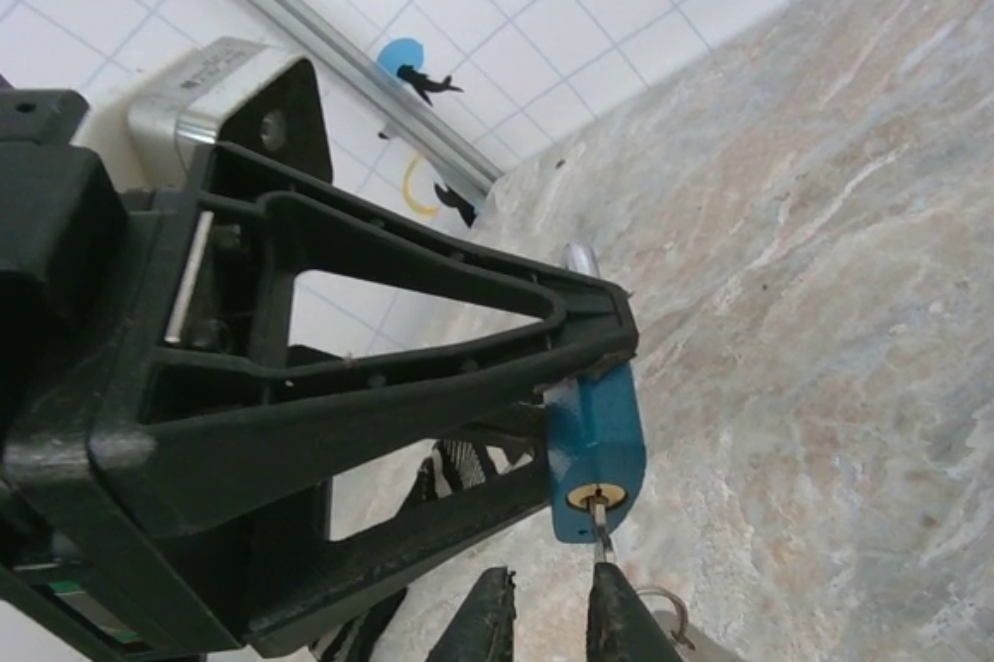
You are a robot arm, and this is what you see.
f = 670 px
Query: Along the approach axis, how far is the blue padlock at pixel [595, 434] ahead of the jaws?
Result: 2.1cm.
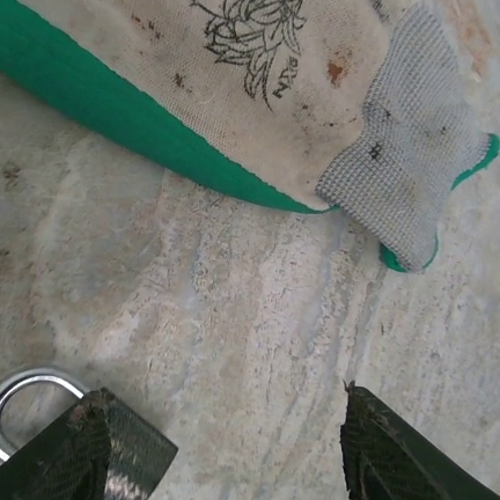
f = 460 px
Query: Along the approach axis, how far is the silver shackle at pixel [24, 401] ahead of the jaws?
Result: 1.8cm.
